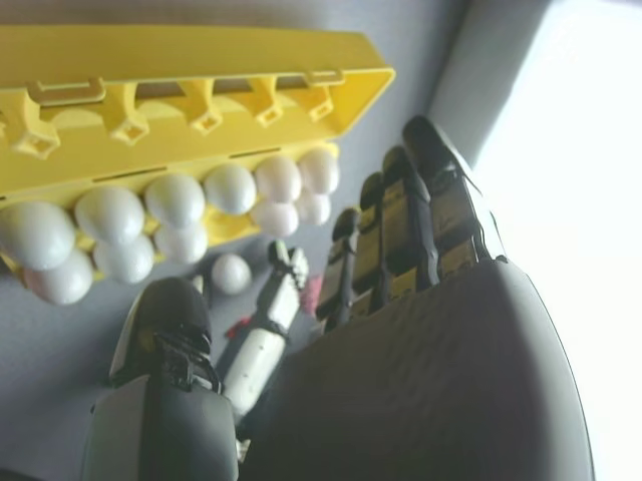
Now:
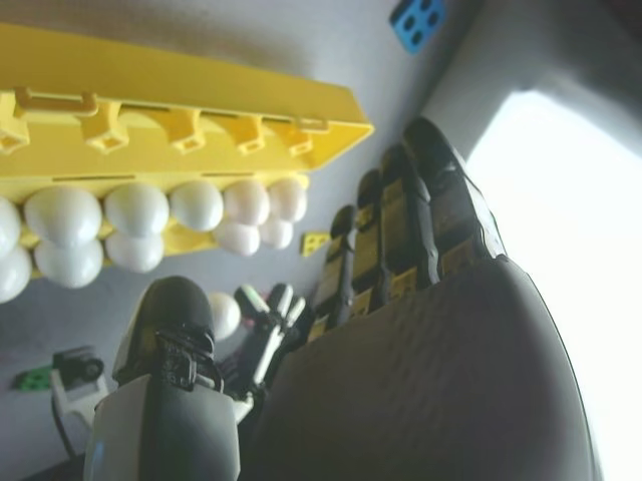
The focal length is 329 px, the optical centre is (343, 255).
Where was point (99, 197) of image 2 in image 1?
[138, 193]
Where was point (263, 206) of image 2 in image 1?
[294, 181]
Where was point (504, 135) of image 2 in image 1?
[547, 53]
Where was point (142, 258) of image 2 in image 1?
[189, 248]
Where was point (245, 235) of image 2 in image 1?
[283, 215]
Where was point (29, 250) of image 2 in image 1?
[88, 252]
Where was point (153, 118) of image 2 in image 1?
[171, 104]
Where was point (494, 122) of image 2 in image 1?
[533, 41]
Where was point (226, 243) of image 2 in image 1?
[266, 225]
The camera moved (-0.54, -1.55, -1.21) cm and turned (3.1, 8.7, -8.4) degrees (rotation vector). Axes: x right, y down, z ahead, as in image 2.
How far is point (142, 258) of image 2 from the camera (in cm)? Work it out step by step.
In image 1: (189, 248)
Lens distortion: small
With the camera's turn undone = (189, 248) rotated by (-3.1, -8.7, 8.4) degrees = (125, 238)
Disparity in y = 238 - 258 = -20 px
Pixels from centre = 238 - 255 = -17 px
Depth = (focal length * move down - pixels from centre * move ahead) / disparity = (329 * (-1.55) - (-17) * (-1.21)) / (-20) = (-509.95 - 20.57) / (-20) = -530.52 / (-20) = 26.5 cm
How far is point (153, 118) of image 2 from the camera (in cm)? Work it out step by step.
In image 1: (171, 104)
Lens distortion: small
With the camera's turn undone = (171, 104) rotated by (-3.1, -8.7, 8.4) degrees = (133, 84)
Disparity in y = 84 - 118 = -34 px
Pixels from centre = 84 - 255 = -171 px
Depth = (focal length * move down - pixels from centre * move ahead) / disparity = (329 * (-1.55) - (-171) * (-1.21)) / (-34) = (-509.95 - 206.91) / (-34) = -716.86 / (-34) = 21.1 cm
